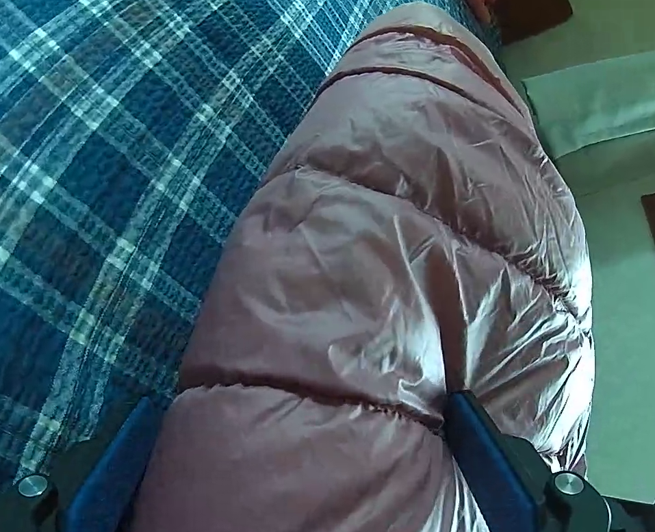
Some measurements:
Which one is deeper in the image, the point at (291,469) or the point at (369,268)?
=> point at (369,268)
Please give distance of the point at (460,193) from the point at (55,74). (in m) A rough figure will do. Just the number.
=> 0.12
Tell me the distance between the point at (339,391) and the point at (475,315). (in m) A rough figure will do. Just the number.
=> 0.04
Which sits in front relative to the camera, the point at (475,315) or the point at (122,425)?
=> point at (122,425)
